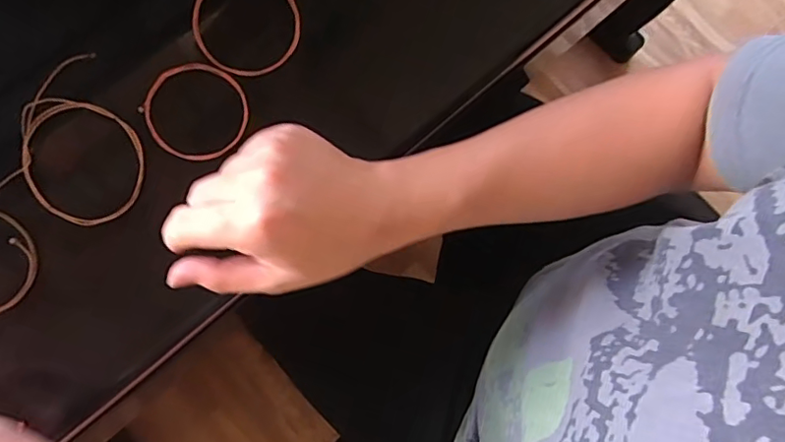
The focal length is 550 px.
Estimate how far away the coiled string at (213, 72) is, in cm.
36.4
